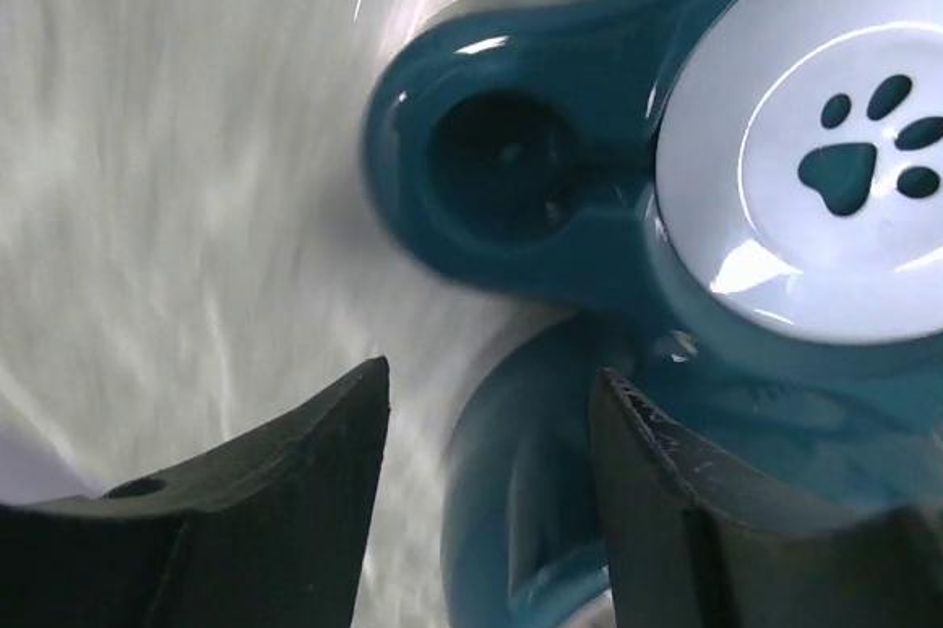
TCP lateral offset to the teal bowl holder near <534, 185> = Right by 1 cm
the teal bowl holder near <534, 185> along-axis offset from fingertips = 3 cm
